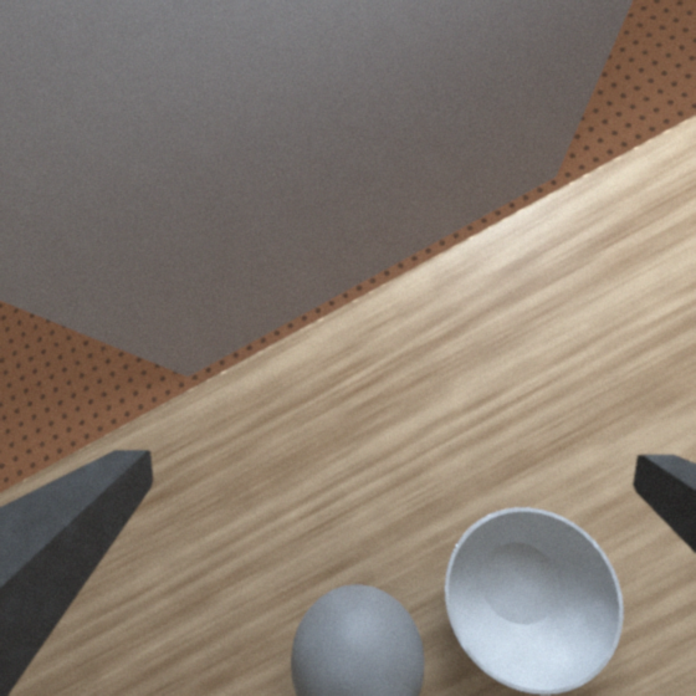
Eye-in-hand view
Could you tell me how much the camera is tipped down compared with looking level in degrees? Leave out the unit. 73
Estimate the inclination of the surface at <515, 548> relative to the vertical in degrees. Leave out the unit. 88
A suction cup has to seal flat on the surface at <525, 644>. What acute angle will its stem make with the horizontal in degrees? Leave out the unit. 46
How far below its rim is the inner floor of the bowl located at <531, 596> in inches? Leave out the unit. 1.3
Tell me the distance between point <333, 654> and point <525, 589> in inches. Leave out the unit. 4.5
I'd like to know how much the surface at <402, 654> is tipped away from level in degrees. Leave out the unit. 51
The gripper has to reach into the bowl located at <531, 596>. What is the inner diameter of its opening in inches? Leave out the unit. 3.1
